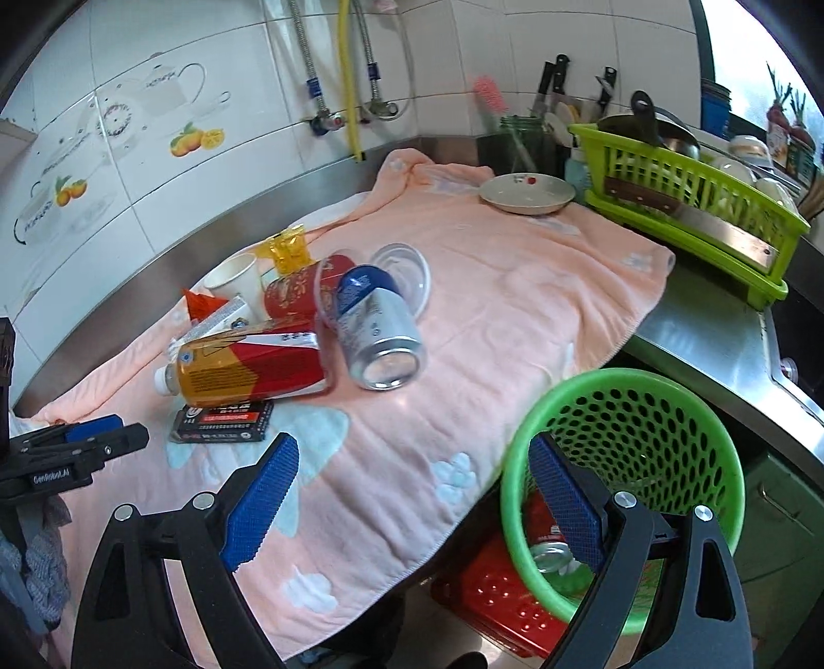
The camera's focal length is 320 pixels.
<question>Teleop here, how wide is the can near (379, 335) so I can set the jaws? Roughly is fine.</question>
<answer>6 centimetres.</answer>
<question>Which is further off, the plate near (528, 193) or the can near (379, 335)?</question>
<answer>The plate.</answer>
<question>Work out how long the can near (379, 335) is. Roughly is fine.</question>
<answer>12 centimetres.</answer>
